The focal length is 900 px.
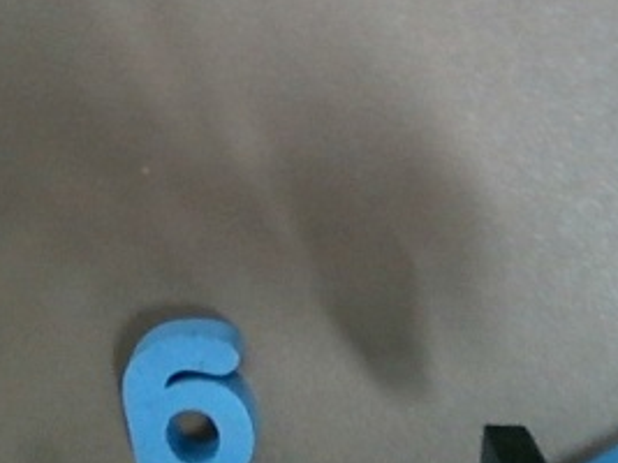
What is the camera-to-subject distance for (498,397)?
0.18m

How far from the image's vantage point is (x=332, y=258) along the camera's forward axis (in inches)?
6.66

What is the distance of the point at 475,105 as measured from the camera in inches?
6.26

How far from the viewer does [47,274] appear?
0.17 m

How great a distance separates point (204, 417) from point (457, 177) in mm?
68

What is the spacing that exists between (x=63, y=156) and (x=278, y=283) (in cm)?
4.6

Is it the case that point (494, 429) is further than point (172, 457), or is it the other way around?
point (172, 457)

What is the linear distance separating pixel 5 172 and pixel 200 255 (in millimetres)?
39

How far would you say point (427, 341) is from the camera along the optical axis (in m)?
0.17

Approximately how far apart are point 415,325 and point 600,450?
1.79 inches

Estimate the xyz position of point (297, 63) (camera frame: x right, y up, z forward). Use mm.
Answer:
(-2, 30, 157)

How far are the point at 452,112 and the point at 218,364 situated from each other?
0.206 feet

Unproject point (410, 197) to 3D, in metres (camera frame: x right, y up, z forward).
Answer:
(0.019, 0.006, 0.165)

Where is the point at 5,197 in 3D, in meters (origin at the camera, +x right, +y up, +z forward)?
(-0.056, 0.006, 0.166)

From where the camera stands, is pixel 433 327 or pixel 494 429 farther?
pixel 433 327

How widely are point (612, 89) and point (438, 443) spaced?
3.00 inches

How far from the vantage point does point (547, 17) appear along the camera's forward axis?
0.15 meters

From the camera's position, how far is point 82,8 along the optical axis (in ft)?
0.50

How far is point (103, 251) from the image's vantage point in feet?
0.55

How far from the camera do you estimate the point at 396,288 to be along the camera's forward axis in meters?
0.17
